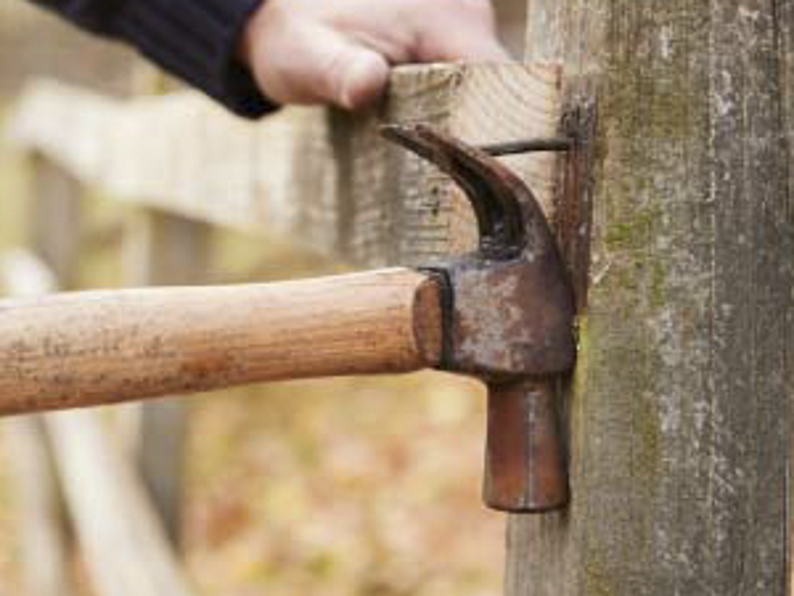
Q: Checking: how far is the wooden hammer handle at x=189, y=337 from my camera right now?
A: 79.2 centimetres.
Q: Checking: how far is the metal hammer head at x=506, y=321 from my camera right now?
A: 78.9 centimetres.
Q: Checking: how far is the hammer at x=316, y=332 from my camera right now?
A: 79.7 centimetres.
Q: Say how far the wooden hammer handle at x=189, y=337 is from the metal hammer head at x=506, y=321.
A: 10.1 centimetres.
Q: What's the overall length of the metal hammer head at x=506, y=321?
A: 11.8 centimetres.
